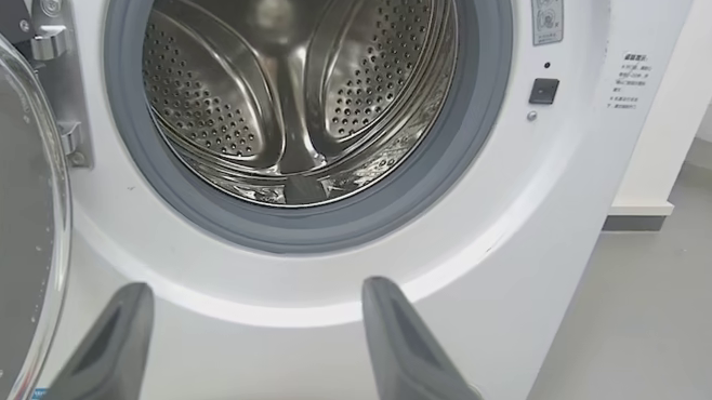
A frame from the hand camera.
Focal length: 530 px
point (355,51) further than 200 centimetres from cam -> No.
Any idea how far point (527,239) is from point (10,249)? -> ~45.5 centimetres.
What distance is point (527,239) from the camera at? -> ~55.0 centimetres.
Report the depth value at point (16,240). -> ~30.2 centimetres.
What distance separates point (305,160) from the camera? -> ~90.6 centimetres.
